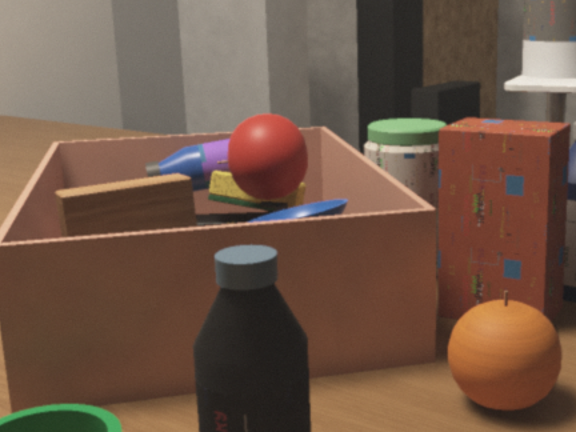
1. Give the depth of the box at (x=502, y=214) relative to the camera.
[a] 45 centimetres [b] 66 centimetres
[b] 66 centimetres
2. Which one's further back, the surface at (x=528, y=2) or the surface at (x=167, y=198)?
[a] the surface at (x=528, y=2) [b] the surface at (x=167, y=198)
[a] the surface at (x=528, y=2)
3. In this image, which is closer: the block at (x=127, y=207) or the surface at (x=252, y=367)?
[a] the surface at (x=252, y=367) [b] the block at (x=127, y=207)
[a] the surface at (x=252, y=367)
